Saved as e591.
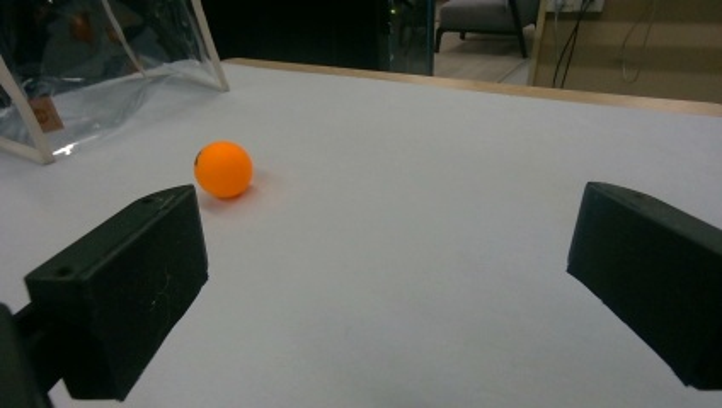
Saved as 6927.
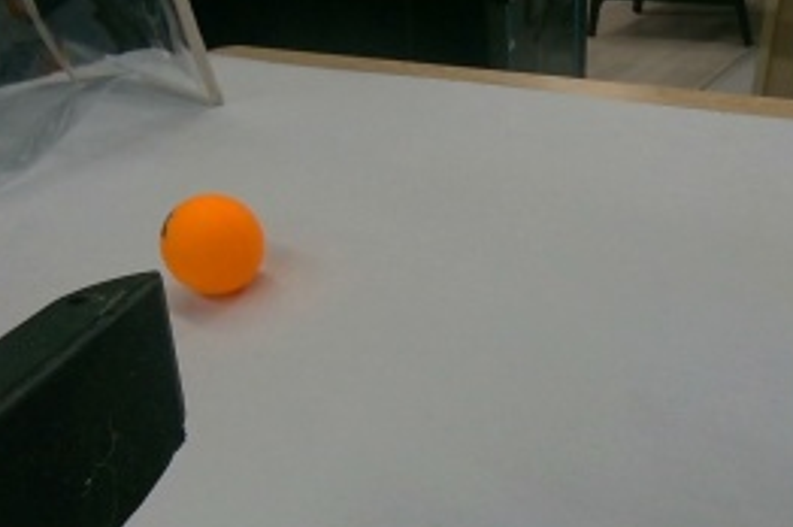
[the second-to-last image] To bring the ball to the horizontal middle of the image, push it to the right.
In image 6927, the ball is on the left.
